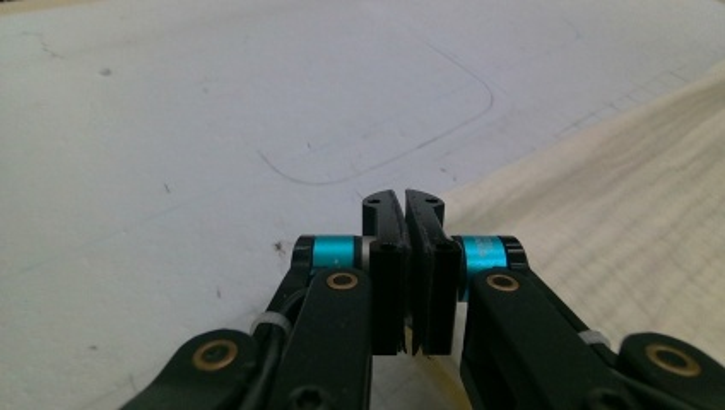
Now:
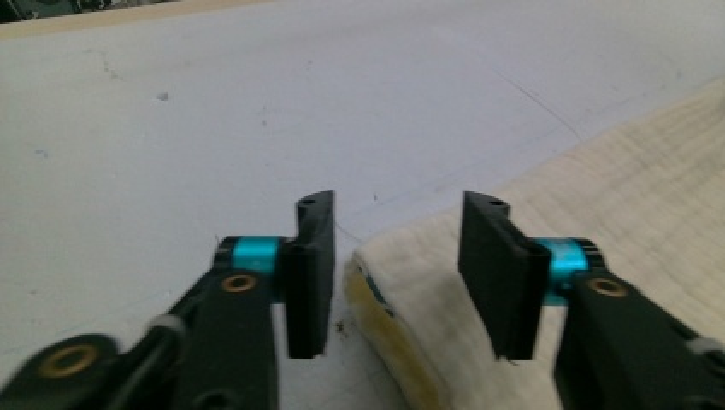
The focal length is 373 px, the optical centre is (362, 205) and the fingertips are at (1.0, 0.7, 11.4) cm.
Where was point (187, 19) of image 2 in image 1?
[124, 2]
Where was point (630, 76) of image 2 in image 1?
[536, 38]
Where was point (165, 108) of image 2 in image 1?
[108, 82]
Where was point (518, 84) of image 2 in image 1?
[439, 48]
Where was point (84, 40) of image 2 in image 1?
[19, 23]
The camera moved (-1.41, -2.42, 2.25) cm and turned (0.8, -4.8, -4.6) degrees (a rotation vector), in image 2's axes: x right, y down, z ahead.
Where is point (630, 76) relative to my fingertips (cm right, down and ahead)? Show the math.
Match in image 1: (536, 38)
Lens distortion: small
Without the rotation = (536, 38) rotated by (-0.8, 4.8, 4.6) degrees = (588, 53)
Parallax in x = 588 − 630 = -42 px
Pixels from centre = 588 − 362 = 226 px
Depth = (focal length × move right − pixels from centre × move ahead) / parallax = (373 × (-1.41) − 226 × 2.25) / (-42) = (-525.93 − 508.5) / (-42) = -1034.43 / (-42) = 24.6 cm
Right of the camera ≈ 17.9 cm
Down from the camera ≈ -8.6 cm
From the fingertips = (right, down, depth) − fingertips = (17.9, -8.6, 24.6) − (1.0, 0.7, 11.4) = (16.9, -9.3, 13.2) cm
Is that point where the fingertips would close? no
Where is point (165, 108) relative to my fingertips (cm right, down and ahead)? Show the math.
Match in image 1: (108, 82)
Lens distortion: small
Without the rotation = (108, 82) rotated by (-0.8, 4.8, 4.6) degrees = (162, 76)
Parallax in y = 76 − 108 = -32 px
Pixels from centre = 76 − 205 = -129 px
Depth = (focal length × move down − pixels from centre × move ahead) / parallax = (373 × (-2.42) − (-129) × 2.25) / (-32) = (-902.66 − (-290.25)) / (-32) = -612.41 / (-32) = 19.1 cm
Right of the camera ≈ -10.2 cm
Down from the camera ≈ -5.0 cm
From the fingertips = (right, down, depth) − fingertips = (-10.2, -5.0, 19.1) − (1.0, 0.7, 11.4) = (-11.2, -5.7, 7.7) cm
Is that point where the fingertips would close? no
